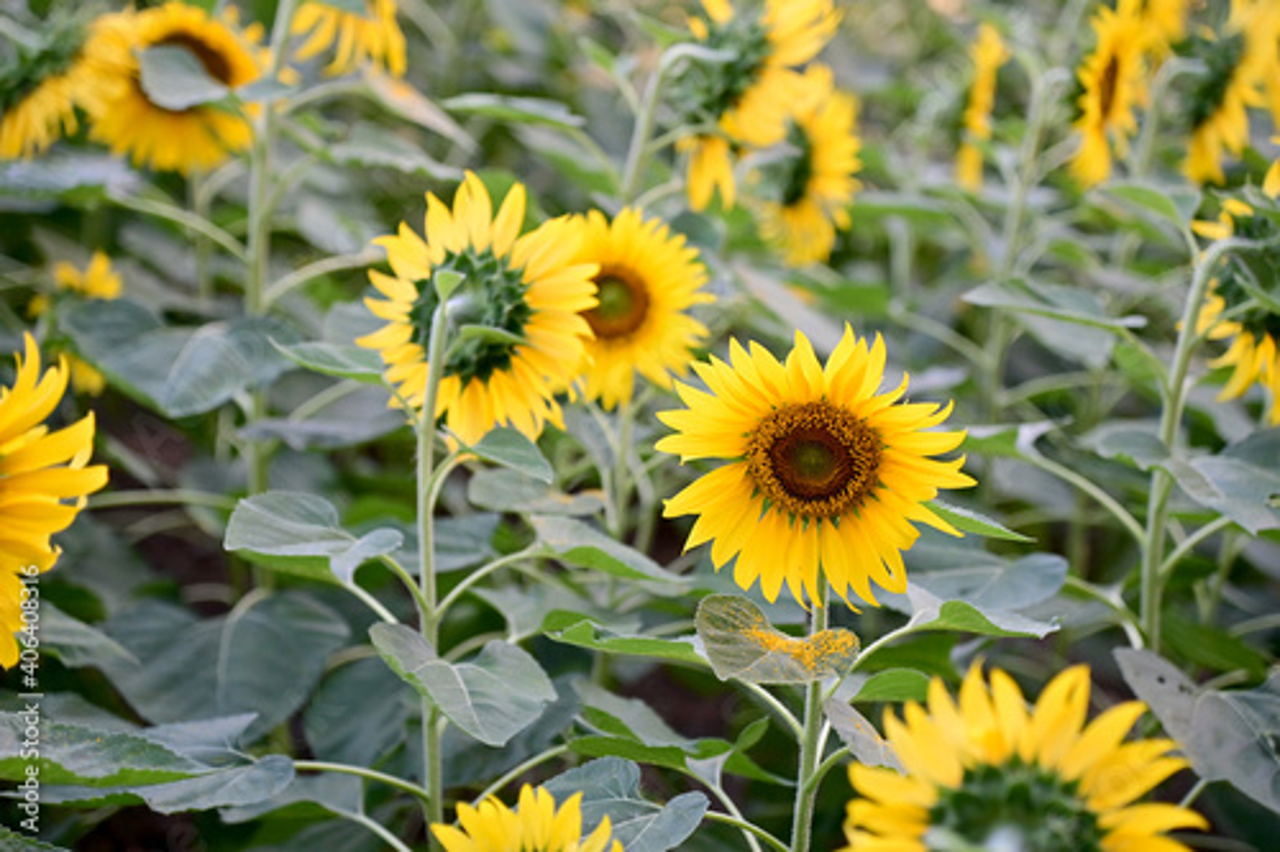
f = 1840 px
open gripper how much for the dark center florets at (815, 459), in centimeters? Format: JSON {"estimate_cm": 6.5}
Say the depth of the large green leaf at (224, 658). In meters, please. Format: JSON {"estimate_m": 1.198}
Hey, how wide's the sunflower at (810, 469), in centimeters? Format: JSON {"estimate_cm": 15.9}
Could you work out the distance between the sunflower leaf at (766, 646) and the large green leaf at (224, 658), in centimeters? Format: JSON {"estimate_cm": 45.3}
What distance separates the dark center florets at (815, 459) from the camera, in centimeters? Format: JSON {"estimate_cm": 91.0}
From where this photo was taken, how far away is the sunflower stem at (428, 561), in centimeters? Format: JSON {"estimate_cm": 99.4}
